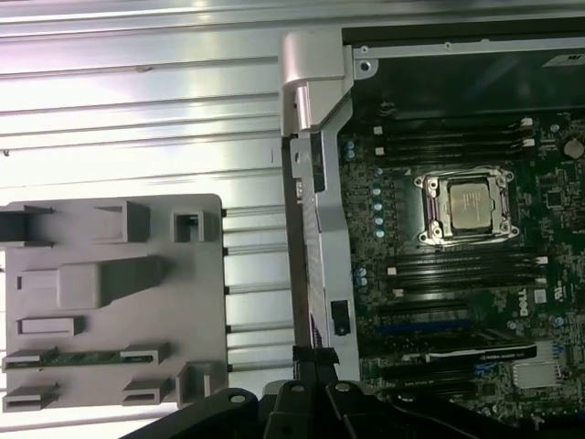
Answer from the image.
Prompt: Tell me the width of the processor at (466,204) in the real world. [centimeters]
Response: 4.2 centimeters.

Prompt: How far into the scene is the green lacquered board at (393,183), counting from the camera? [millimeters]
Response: 358 millimeters.

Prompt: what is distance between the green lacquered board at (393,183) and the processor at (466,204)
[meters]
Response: 0.074 meters.

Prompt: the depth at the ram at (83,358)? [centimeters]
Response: 34.6 centimeters.

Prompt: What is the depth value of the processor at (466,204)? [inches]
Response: 13.9 inches.

